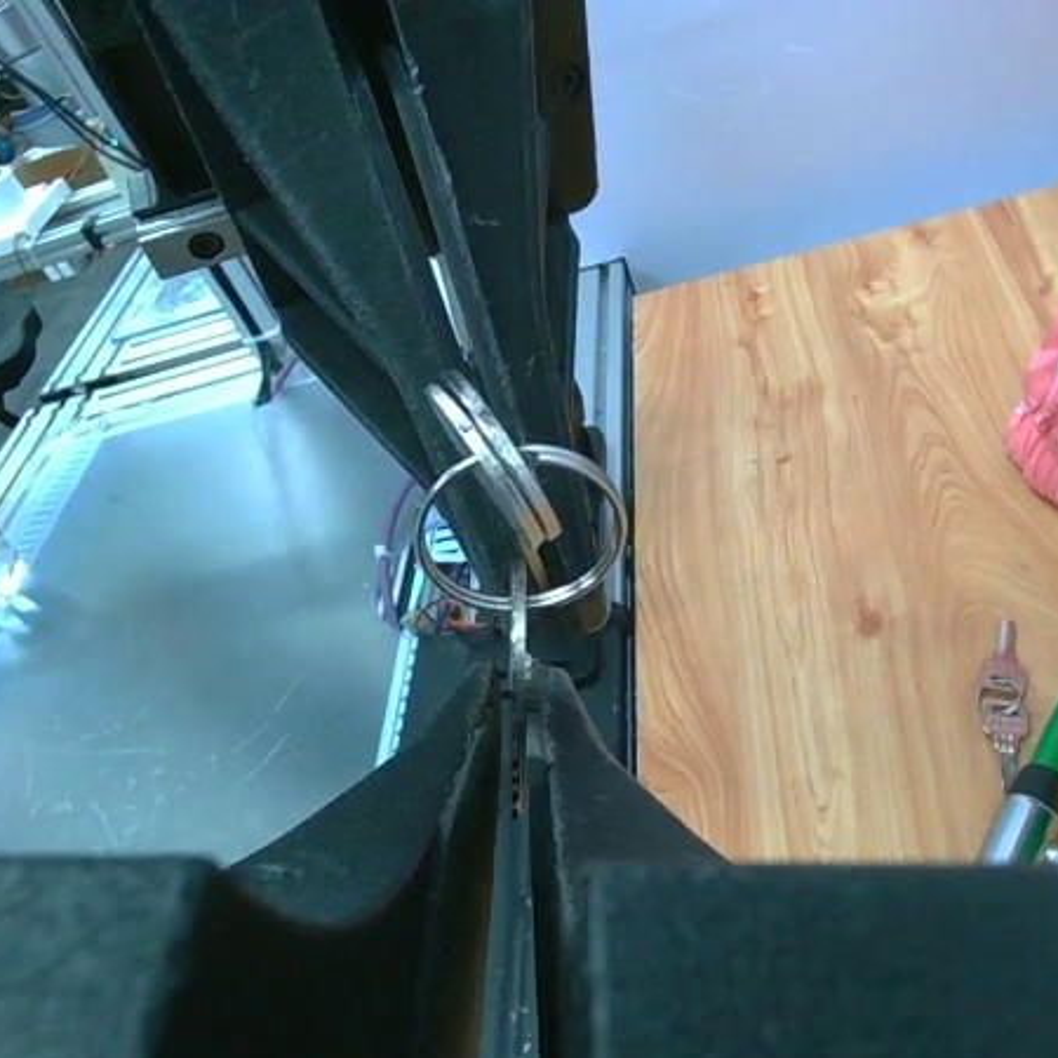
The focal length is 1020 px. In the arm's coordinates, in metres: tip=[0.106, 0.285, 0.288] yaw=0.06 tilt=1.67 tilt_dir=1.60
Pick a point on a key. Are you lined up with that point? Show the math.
Key: at (1002, 680)
Spot straight below the gripper: (519, 691)
Gap right in the picture ~ 0.127 m
Gap up in the picture ~ 0.184 m
Picture right, in the arm's axes = (cos(yaw), sin(yaw)) = (cos(0.06), sin(0.06)) = (0.998, 0.060)
Picture up, in the arm's axes = (-sin(yaw), cos(yaw)) = (-0.060, 0.998)
Move = gap right * picture right + gap up * picture up = 0.127 * (0.998, 0.060) + 0.184 * (-0.060, 0.998) = (0.116, 0.191) m
Target = tip + move = (0.106, 0.285) + (0.116, 0.191) = (0.222, 0.476) m
Length of the move = sqrt(0.116**2 + 0.191**2) = 0.223 m
Lined up (within 0.02 m)? 0.223 >= 0.02, so no
